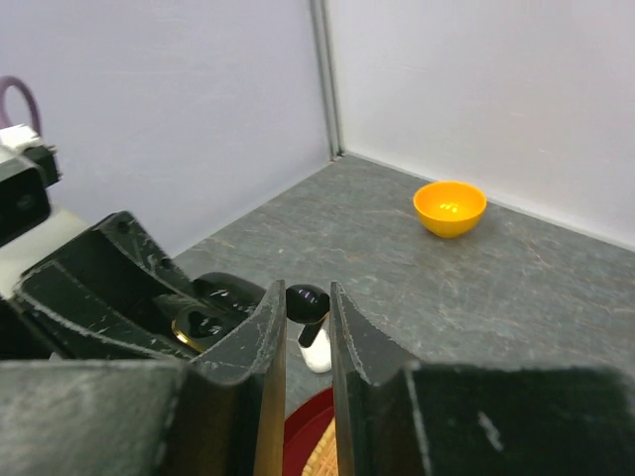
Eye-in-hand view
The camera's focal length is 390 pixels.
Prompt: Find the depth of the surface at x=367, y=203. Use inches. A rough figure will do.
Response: Approx. 30 inches

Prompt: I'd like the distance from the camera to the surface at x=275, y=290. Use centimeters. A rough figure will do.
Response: Approx. 14 centimeters

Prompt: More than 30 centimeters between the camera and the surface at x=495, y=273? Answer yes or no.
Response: Yes

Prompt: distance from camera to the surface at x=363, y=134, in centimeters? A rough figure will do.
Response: Approx. 90 centimeters

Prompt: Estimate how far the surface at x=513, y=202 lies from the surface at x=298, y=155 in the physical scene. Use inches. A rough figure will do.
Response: Approx. 19 inches

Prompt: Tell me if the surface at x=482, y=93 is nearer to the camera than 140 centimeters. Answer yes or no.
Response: Yes

